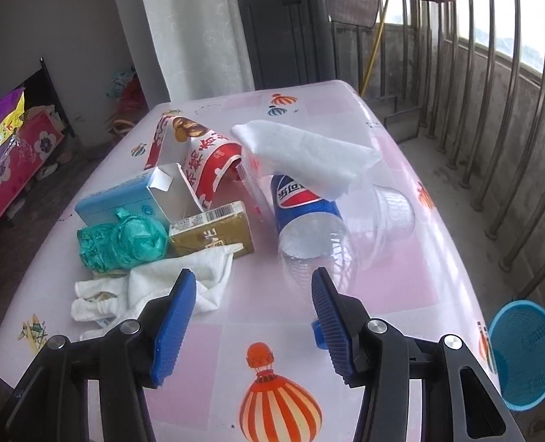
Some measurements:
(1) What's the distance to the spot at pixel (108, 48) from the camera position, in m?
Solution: Roughly 1.330 meters.
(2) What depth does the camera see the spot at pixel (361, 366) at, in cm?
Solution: Somewhere near 6.6 centimeters.
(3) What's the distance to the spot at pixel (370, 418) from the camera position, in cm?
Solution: Close to 4.6 centimeters.
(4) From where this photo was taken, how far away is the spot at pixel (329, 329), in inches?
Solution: Estimated at 3.5 inches.
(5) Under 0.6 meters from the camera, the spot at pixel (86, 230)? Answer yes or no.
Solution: Yes.
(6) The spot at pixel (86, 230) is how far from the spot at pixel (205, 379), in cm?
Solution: Best guess: 20.6 centimeters.
